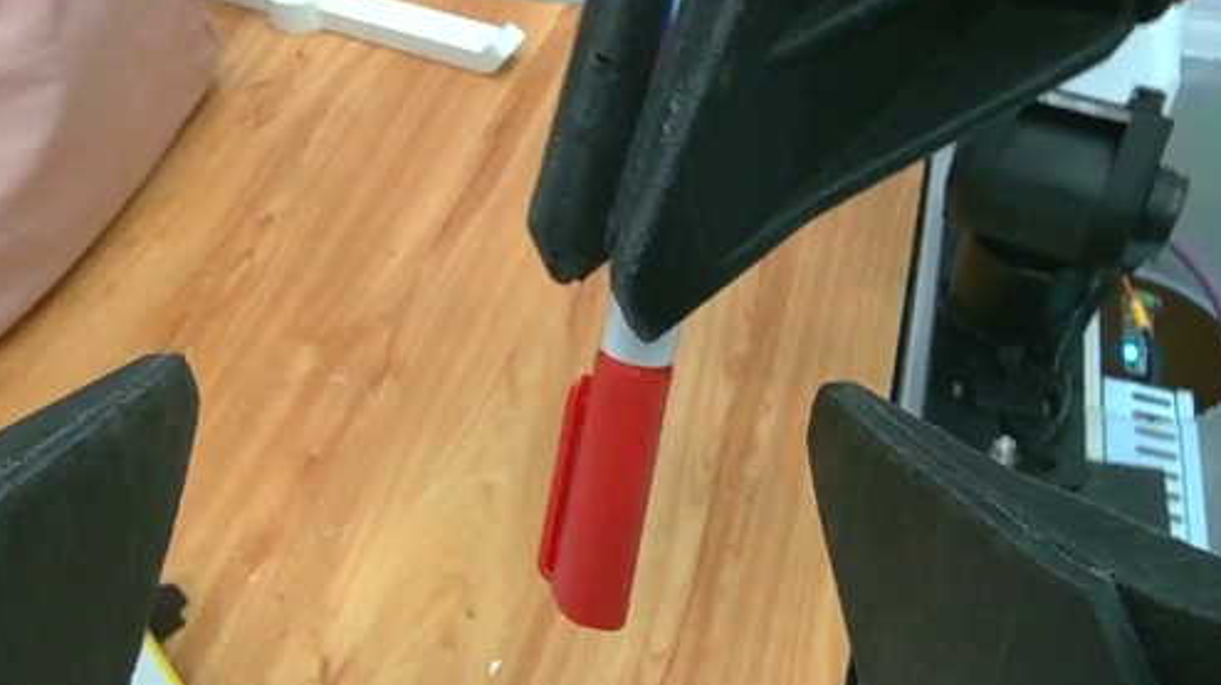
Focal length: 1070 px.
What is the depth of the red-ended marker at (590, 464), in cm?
15.4
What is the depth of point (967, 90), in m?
0.142
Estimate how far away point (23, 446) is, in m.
0.105
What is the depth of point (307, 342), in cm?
58.0
